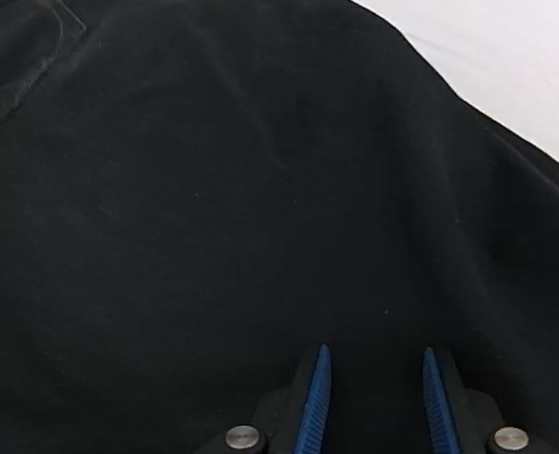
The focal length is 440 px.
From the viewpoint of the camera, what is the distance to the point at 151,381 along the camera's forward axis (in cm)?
11.8

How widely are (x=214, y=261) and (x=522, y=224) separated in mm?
100

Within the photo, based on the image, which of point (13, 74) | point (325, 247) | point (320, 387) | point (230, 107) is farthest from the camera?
point (13, 74)

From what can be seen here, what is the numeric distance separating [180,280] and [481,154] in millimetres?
110

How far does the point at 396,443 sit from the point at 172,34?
196mm

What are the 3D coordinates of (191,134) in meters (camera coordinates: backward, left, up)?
(-0.166, 0.035, 0.035)

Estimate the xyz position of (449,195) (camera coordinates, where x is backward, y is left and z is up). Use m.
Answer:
(-0.131, -0.053, 0.010)

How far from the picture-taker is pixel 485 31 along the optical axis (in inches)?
8.08

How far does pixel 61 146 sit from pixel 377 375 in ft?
0.515

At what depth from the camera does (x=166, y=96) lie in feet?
0.586

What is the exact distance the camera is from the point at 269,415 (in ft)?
0.292

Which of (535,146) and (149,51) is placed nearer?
(535,146)

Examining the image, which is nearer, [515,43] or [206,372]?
[206,372]

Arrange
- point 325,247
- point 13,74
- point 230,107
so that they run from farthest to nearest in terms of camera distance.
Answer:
point 13,74, point 230,107, point 325,247

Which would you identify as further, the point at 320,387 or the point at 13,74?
the point at 13,74

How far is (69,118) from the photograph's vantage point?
0.603 ft

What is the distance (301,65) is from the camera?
17.4 centimetres

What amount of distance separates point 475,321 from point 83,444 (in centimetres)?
12.0

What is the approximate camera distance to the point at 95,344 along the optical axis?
12.7 cm

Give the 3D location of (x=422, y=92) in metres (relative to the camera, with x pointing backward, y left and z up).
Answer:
(-0.154, -0.052, 0.051)

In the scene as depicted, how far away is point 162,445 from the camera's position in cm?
10.7

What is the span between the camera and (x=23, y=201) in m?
0.162

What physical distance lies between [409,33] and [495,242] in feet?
0.433
